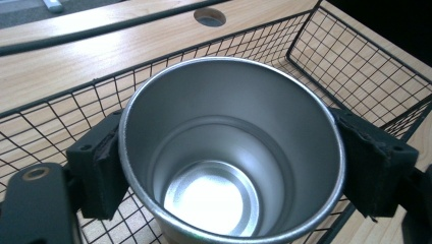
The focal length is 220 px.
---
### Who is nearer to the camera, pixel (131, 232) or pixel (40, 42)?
pixel (40, 42)

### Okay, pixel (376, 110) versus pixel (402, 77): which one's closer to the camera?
pixel (376, 110)

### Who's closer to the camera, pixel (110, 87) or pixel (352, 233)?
pixel (352, 233)

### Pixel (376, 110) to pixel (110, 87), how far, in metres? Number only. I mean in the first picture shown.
0.322

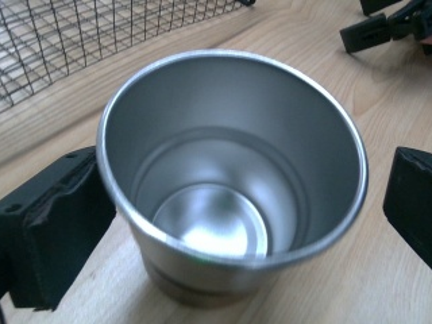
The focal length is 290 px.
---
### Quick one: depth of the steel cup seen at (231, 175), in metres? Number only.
0.137

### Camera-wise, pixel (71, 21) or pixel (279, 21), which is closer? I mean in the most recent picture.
pixel (71, 21)

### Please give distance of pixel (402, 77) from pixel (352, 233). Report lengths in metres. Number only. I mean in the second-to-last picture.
0.271

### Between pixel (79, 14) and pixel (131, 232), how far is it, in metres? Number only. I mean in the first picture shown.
0.277

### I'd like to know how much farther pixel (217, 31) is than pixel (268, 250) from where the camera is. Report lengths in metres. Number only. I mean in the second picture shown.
0.140

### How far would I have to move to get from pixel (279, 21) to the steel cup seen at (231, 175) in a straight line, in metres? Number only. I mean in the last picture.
0.229

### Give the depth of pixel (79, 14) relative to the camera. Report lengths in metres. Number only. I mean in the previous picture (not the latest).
0.284

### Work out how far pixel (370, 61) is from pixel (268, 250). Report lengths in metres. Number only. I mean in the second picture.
0.237

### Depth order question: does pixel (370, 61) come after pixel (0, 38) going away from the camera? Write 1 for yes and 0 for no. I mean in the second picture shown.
1

